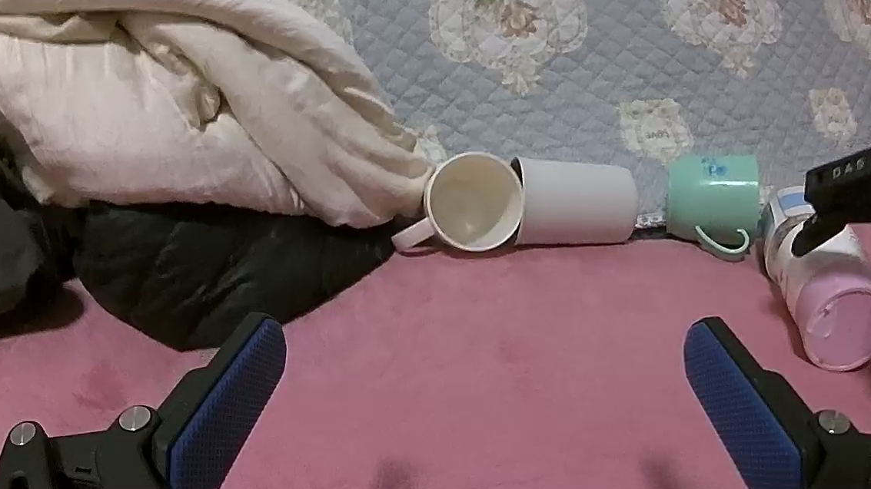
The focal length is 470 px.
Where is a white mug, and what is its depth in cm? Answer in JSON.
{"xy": [473, 196], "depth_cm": 40.5}
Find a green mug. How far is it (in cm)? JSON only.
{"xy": [712, 193], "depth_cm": 39.7}
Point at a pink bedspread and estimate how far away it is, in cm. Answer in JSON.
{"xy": [481, 467], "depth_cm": 18.2}
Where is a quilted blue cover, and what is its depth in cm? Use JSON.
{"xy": [605, 44], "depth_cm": 54.9}
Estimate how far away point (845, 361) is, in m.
0.218
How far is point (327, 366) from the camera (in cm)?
25.1
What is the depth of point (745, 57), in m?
0.542
